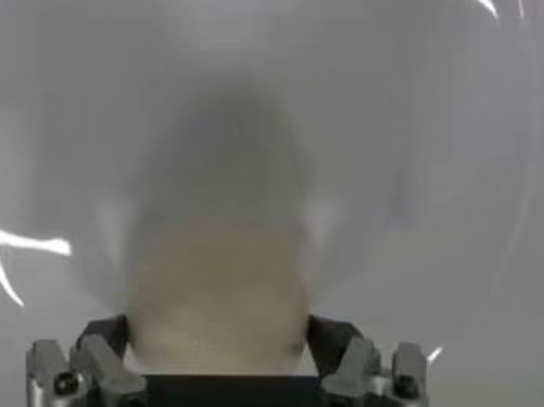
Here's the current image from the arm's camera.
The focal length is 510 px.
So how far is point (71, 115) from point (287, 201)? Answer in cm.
10.5
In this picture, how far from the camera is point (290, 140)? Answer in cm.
24.0
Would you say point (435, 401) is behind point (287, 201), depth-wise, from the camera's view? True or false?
True.
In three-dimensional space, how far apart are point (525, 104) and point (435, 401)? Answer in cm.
15.5
